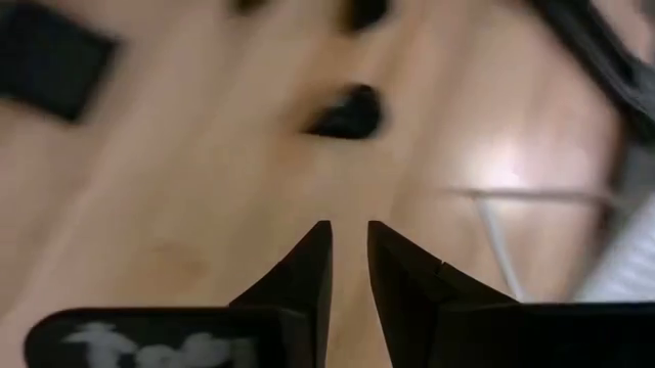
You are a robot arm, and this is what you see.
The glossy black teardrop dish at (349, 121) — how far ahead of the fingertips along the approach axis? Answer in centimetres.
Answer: 18.7 centimetres
